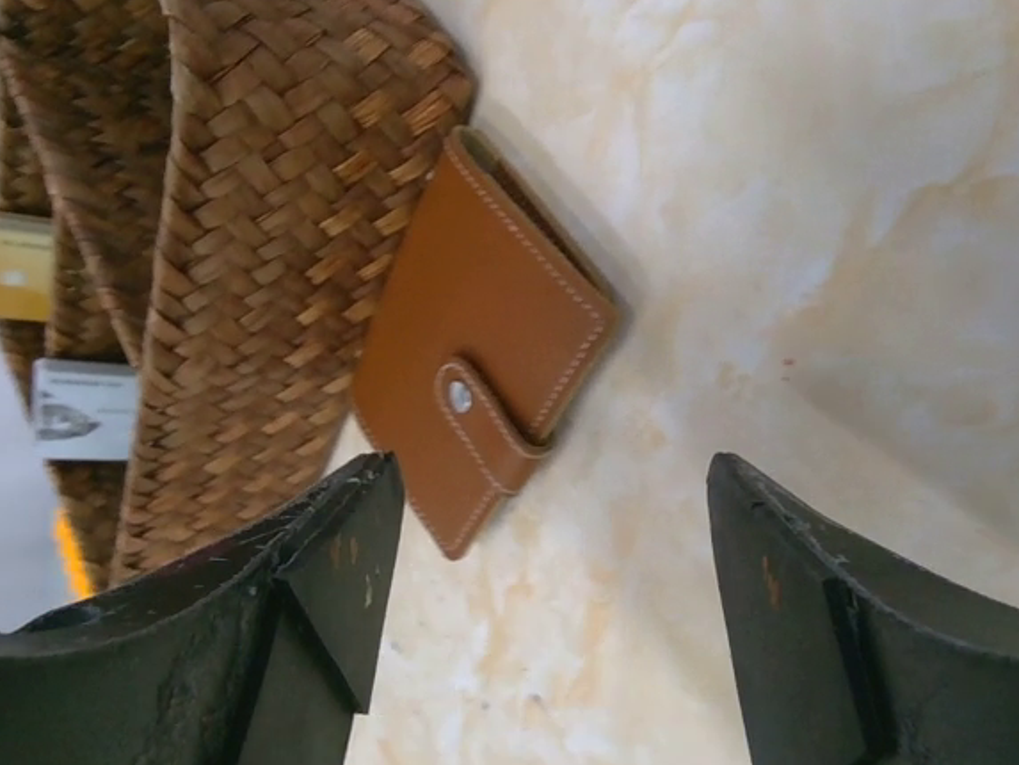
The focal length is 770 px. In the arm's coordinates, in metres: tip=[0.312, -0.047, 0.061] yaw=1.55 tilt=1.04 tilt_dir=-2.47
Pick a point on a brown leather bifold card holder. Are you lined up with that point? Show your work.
Brown leather bifold card holder: pixel (493, 326)
Spot straight below the gripper: (702, 431)
Gap right in the picture ≈ -0.058 m
Gap up in the picture ≈ 0.022 m
Picture right, in the arm's axes = (cos(yaw), sin(yaw)) = (cos(1.55), sin(1.55)) = (0.021, 1.000)
Picture up, in the arm's axes = (-sin(yaw), cos(yaw)) = (-1.000, 0.021)
Move = gap right * picture right + gap up * picture up = -0.058 * (0.021, 1.000) + 0.022 * (-1.000, 0.021) = (-0.023, -0.058) m
Goal = tip + move = (0.312, -0.047) + (-0.023, -0.058) = (0.289, -0.105) m
Length of the move = sqrt((-0.023)^2 + (-0.058)^2) = 0.062 m
Lined up (within 0.02 m)? 0.062 >= 0.02, so no
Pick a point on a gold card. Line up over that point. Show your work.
Gold card: pixel (16, 233)
Spot straight below the gripper: (702, 431)
Gap right in the picture ≈ -0.325 m
Gap up in the picture ≈ 0.050 m
Picture right, in the arm's axes = (cos(yaw), sin(yaw)) = (cos(1.55), sin(1.55)) = (0.021, 1.000)
Picture up, in the arm's axes = (-sin(yaw), cos(yaw)) = (-1.000, 0.021)
Move = gap right * picture right + gap up * picture up = -0.325 * (0.021, 1.000) + 0.050 * (-1.000, 0.021) = (-0.057, -0.324) m
Goal = tip + move = (0.312, -0.047) + (-0.057, -0.324) = (0.255, -0.371) m
Length of the move = sqrt((-0.057)^2 + (-0.324)^2) = 0.329 m
Lined up before moving (within 0.02 m)? 0.329 >= 0.02, so no
